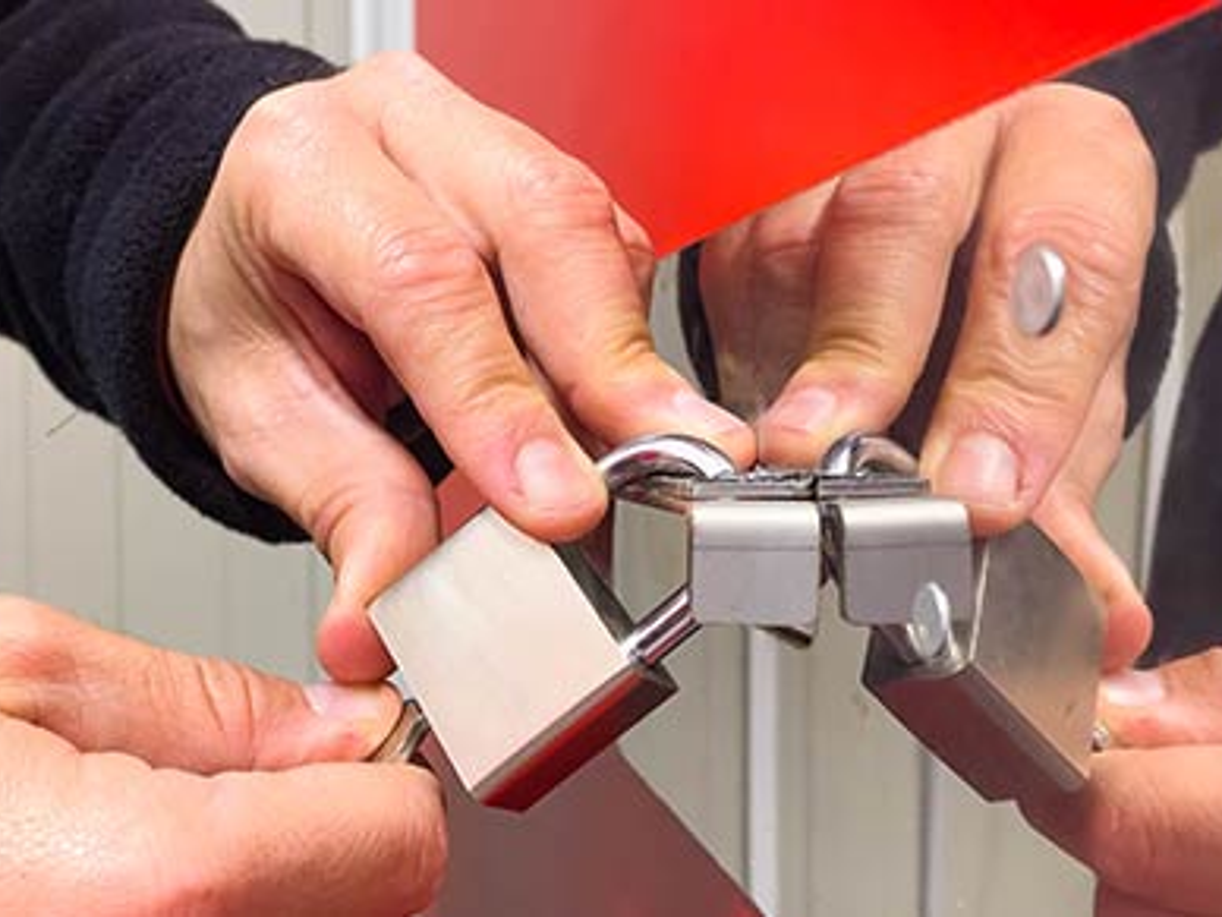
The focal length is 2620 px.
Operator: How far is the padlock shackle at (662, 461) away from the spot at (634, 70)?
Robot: Approximately 15.9 centimetres.
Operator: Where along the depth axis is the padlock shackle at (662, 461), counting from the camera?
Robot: Approximately 44.5 centimetres.
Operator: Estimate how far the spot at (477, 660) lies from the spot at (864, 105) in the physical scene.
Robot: roughly 12.1 centimetres
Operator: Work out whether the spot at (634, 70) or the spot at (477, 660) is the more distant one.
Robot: The spot at (634, 70) is further.
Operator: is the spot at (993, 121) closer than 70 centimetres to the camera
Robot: yes
